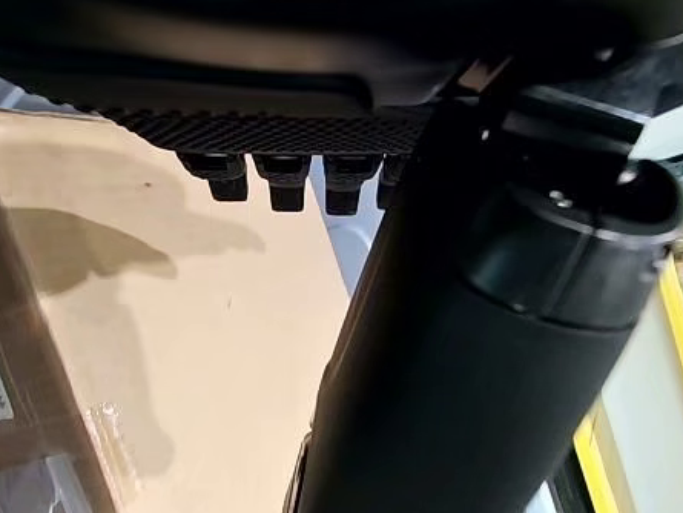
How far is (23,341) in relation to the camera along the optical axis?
0.20 meters

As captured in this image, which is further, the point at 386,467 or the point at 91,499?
the point at 91,499

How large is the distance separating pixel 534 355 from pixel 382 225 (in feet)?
0.08

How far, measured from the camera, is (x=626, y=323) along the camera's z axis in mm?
55

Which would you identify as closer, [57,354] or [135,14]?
[135,14]

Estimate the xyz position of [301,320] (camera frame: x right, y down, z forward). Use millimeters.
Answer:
(-29, 44, 319)

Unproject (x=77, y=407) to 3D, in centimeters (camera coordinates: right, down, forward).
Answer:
(-11.1, 6.3, 19.2)

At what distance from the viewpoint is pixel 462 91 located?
0.06 metres

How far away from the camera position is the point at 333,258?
1.222 feet

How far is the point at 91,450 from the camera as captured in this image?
194 millimetres

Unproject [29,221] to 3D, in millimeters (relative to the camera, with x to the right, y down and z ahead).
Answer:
(-134, -15, 193)

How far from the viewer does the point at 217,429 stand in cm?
24.0

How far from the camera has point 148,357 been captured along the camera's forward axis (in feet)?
0.71

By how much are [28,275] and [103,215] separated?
0.04 meters

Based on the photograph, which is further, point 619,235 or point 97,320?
point 97,320

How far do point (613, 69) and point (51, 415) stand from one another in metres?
0.23

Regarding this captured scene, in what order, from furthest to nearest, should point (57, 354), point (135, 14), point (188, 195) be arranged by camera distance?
1. point (188, 195)
2. point (57, 354)
3. point (135, 14)

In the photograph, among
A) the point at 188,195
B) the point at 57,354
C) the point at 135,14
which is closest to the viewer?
the point at 135,14

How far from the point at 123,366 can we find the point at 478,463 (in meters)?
0.19

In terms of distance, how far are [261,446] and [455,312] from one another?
0.24 metres

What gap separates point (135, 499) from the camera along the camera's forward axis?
7.86 inches

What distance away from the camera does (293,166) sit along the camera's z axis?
0.474 ft
